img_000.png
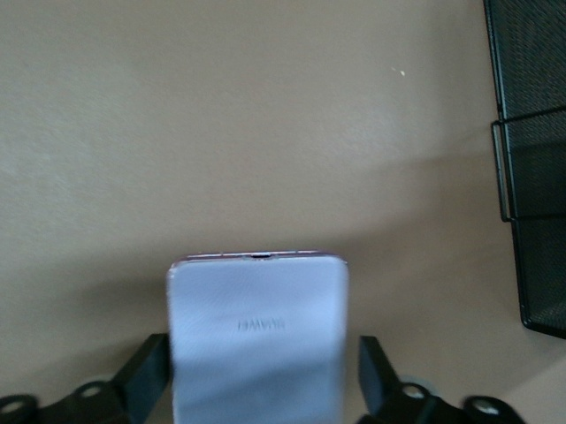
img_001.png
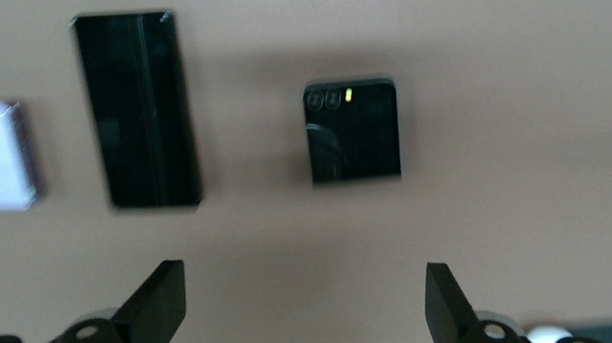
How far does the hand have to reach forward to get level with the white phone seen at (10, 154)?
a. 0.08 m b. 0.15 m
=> b. 0.15 m
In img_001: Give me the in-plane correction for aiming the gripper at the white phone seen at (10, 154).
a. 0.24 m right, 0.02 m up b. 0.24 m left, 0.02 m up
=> b. 0.24 m left, 0.02 m up
